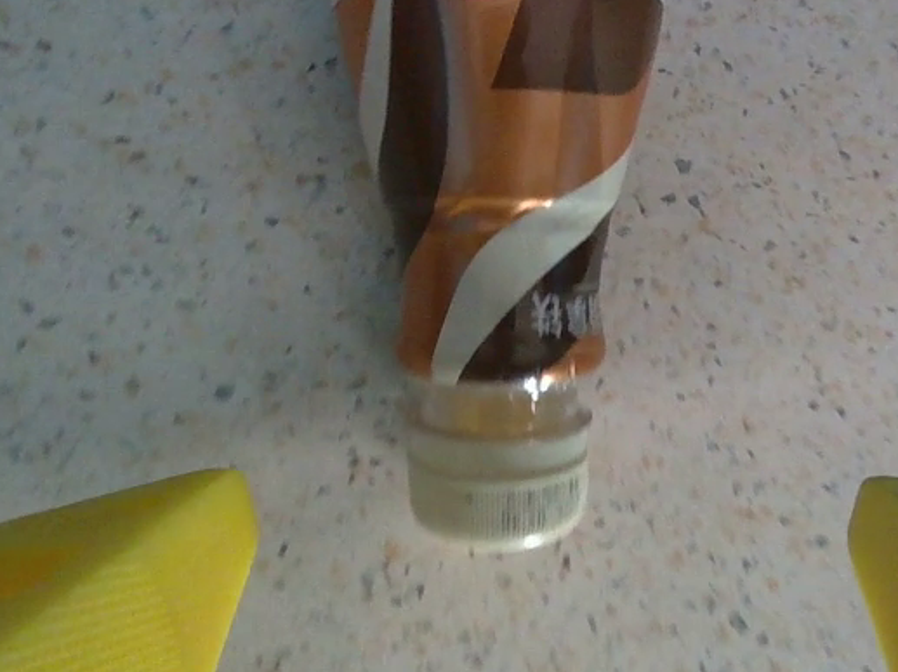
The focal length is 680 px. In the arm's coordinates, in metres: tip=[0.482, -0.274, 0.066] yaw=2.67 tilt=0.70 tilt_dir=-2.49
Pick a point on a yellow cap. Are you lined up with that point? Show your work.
Yellow cap: pixel (485, 495)
Going straight down, the gripper lands at: (516, 488)
Gap right in the picture ≈ -0.005 m
Gap up in the picture ≈ -0.001 m
Picture right, in the arm's axes = (cos(yaw), sin(yaw)) = (cos(2.67), sin(2.67)) = (-0.891, 0.454)
Picture up, in the arm's axes = (-sin(yaw), cos(yaw)) = (-0.454, -0.891)
Move = gap right × picture right + gap up × picture up = -0.005 × (-0.891, 0.454) + (-0.001) × (-0.454, -0.891) = (0.005, -0.001) m
Target = tip + move = (0.482, -0.274) + (0.005, -0.001) = (0.487, -0.275) m
Distance to move = √(0.005² + (-0.001)²) = 0.005 m
Lined up (within 0.02 m)? 0.005 < 0.02, so yes
